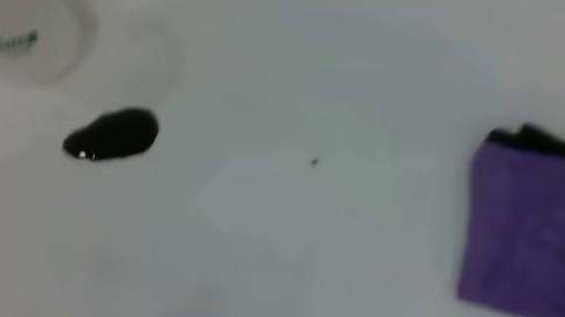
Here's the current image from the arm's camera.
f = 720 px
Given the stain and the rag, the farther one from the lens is the stain.
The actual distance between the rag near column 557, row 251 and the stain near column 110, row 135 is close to 12 in.
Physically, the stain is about 3 in in length.
